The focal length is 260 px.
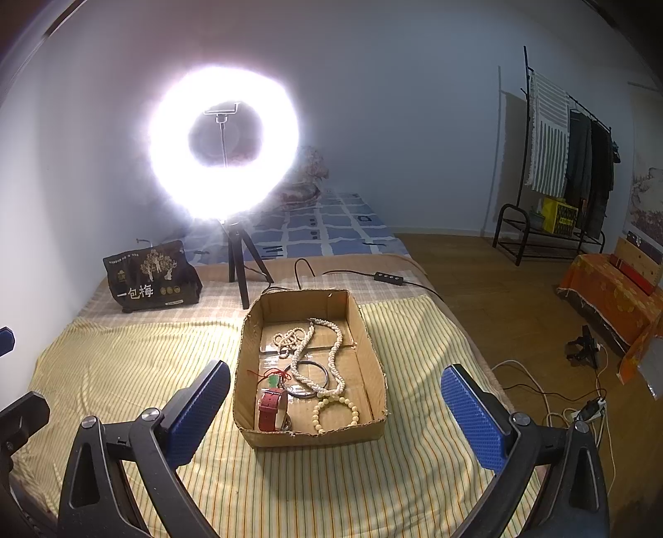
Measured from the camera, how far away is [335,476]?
0.761ft

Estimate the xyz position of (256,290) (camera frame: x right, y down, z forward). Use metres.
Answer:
(-0.179, 0.007, 0.578)

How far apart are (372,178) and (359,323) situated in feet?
5.10

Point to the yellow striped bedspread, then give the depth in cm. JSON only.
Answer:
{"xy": [124, 364], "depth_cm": 34.4}

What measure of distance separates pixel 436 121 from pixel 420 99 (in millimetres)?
204

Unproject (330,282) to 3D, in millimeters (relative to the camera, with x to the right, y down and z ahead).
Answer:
(-6, -13, 604)

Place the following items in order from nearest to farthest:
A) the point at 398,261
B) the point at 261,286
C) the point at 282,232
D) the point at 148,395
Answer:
the point at 148,395
the point at 261,286
the point at 398,261
the point at 282,232

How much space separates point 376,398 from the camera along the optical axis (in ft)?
0.99

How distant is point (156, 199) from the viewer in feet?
2.92

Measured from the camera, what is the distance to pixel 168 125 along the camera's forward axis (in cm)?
32.7

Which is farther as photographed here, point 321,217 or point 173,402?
point 321,217

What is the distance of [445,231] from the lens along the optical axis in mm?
1936

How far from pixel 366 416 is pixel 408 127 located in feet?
5.96

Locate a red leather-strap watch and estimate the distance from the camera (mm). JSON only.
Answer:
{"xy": [272, 410], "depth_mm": 249}

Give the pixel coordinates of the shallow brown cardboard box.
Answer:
(375, 352)

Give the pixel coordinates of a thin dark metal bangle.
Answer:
[309,379]

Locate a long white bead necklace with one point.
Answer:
[332,352]

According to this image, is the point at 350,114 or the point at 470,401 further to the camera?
the point at 350,114

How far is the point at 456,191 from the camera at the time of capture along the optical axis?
5.751 ft

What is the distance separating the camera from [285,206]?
1229 mm

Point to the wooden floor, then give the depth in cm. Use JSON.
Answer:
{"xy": [477, 282], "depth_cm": 128.4}

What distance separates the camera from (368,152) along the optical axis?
1578 millimetres

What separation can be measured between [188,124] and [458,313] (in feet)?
3.84
